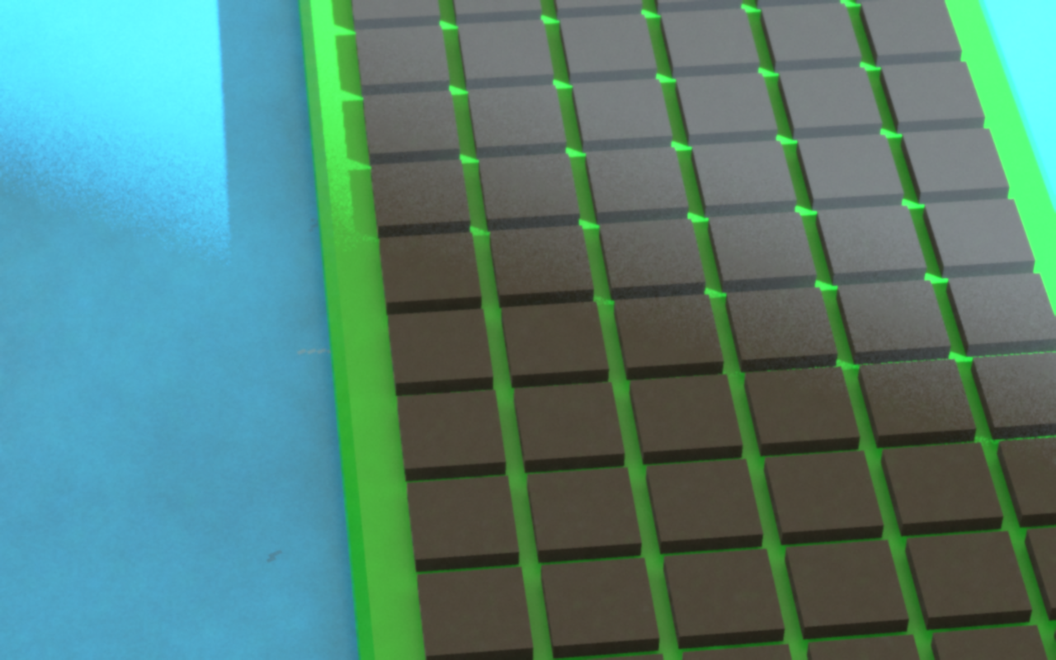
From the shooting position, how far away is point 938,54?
21.07 inches

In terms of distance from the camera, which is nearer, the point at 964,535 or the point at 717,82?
the point at 964,535

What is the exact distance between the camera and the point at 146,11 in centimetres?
56.6

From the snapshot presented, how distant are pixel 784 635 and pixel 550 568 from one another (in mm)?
37

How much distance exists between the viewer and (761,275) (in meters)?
0.491

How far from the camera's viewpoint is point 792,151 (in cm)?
51.9

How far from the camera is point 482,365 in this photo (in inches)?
18.67

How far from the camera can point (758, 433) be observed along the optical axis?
46.5 centimetres

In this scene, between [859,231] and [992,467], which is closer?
[992,467]

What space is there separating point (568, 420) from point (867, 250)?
0.217 feet

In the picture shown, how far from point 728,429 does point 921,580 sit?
0.138 feet

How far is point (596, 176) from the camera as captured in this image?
0.508m

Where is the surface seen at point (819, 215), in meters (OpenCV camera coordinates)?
(0.050, -0.020, 0.502)

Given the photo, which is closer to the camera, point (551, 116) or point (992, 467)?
point (992, 467)

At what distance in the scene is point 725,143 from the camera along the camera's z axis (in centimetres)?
51.9

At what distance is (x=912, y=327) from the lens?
48.3 cm

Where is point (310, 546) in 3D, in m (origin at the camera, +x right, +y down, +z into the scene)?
(-0.035, 0.035, 0.468)

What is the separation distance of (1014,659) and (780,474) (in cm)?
4.9

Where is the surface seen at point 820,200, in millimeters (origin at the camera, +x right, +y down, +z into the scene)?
(51, -23, 505)

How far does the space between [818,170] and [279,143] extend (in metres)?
0.102

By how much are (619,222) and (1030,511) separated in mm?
93
